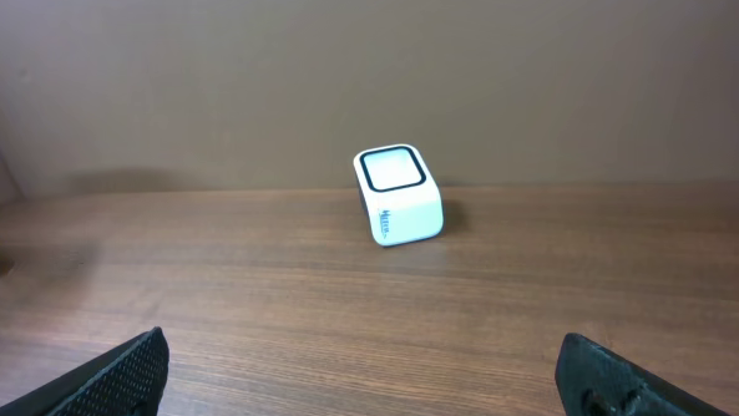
Question: dist the plain brown wall seen at x=367, y=56 to pixel x=651, y=115? [m] Tell me briefly.
Answer: approx 0.381 meters

Question: Estimate how far from the lens the plain brown wall seen at x=367, y=56 is. [m] Tell me briefly.
Answer: About 0.573 meters.

Question: depth of pixel x=501, y=135
[m] Tell me briefly.
Answer: I'd estimate 0.578 meters.

